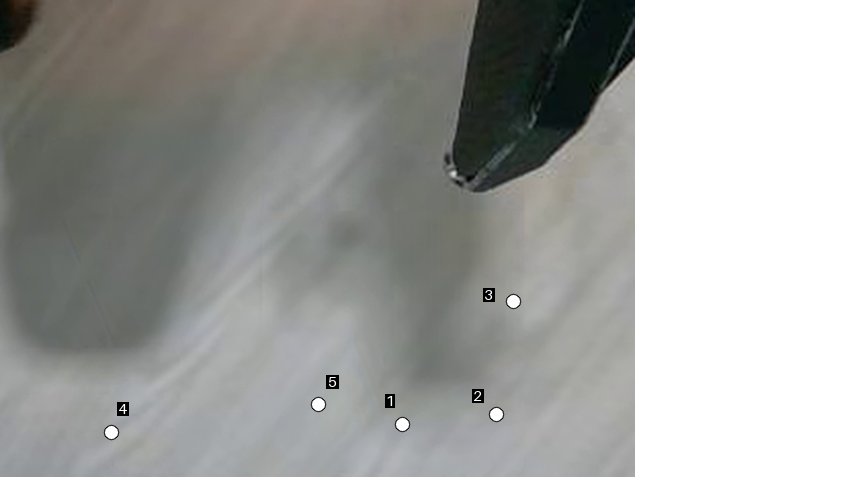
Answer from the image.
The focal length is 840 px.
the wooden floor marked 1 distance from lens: 48.7 centimeters
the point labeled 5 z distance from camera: 48.2 centimeters
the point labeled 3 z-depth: 48.6 centimeters
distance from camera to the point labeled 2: 49.1 centimeters
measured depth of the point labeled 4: 46.9 centimeters
